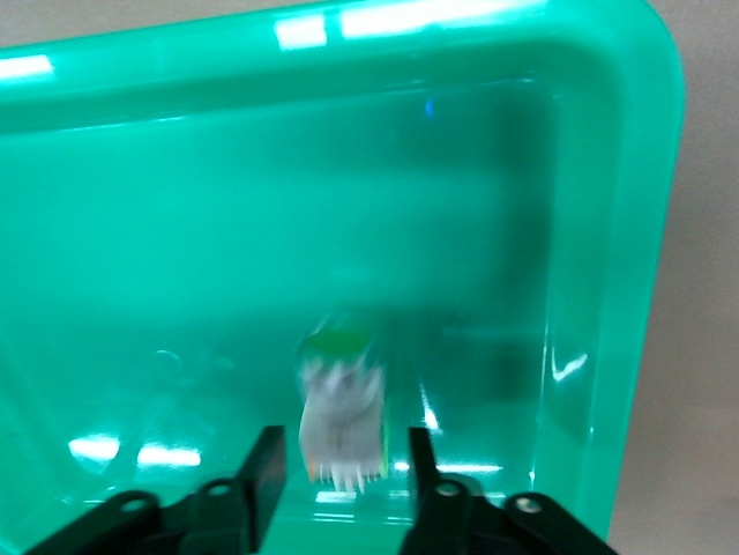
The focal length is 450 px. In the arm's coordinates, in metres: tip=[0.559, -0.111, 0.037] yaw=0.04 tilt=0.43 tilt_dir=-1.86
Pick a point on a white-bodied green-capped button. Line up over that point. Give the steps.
White-bodied green-capped button: at (341, 399)
Going straight down, the gripper lands at: (353, 415)
Error right in the picture: about -0.005 m
Error up in the picture: about 0.006 m
Picture right, in the arm's axes = (cos(yaw), sin(yaw)) = (cos(0.04), sin(0.04)) = (0.999, 0.040)
Picture up, in the arm's axes = (-sin(yaw), cos(yaw)) = (-0.040, 0.999)
Move = error right * picture right + error up * picture up = -0.005 * (0.999, 0.040) + 0.006 * (-0.040, 0.999) = (-0.005, 0.006) m
New position = tip + move = (0.559, -0.111) + (-0.005, 0.006) = (0.554, -0.105) m
Length of the move = sqrt((-0.005)^2 + 0.006^2) = 0.008 m
Already lined up (within 0.02 m)? 0.008 < 0.02, so yes
